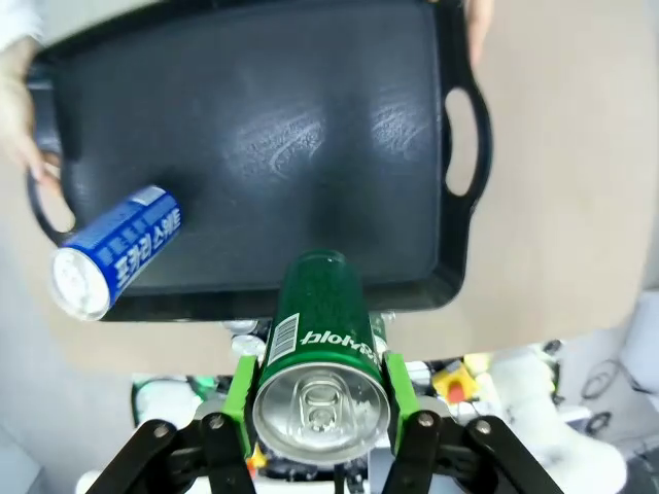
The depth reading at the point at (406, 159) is 326 millimetres.
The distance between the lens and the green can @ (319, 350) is 121 millimetres.
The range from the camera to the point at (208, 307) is 359 millimetres.
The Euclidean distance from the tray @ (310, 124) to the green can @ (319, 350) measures 243 millimetres.
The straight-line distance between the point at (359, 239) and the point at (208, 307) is 163 millimetres.
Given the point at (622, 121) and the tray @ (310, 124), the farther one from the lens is the point at (622, 121).
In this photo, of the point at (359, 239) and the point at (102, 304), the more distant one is the point at (359, 239).
